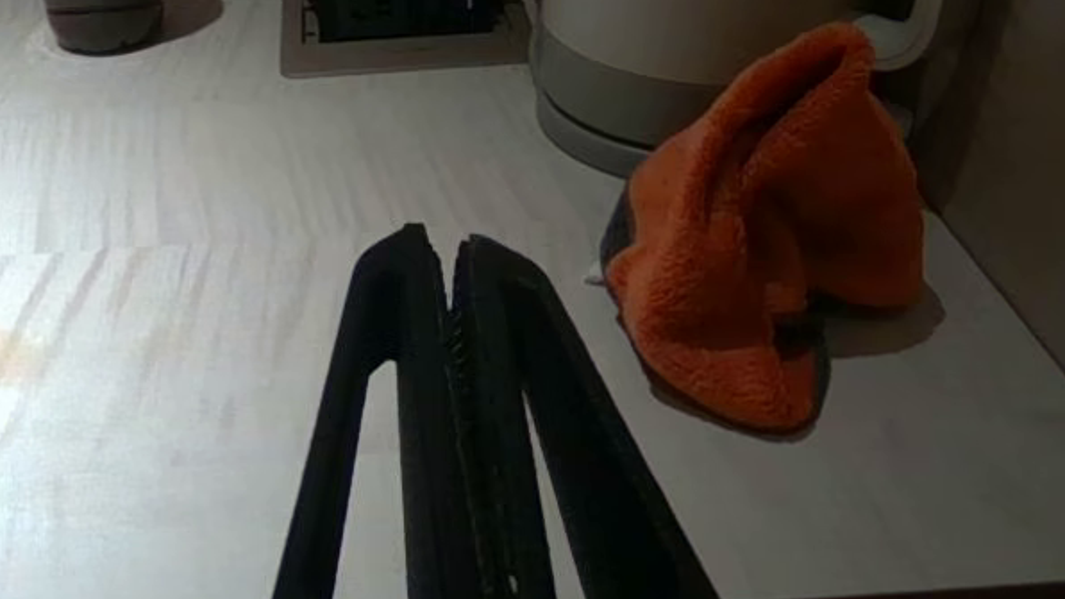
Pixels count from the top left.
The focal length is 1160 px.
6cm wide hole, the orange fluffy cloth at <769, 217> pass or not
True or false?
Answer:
False.
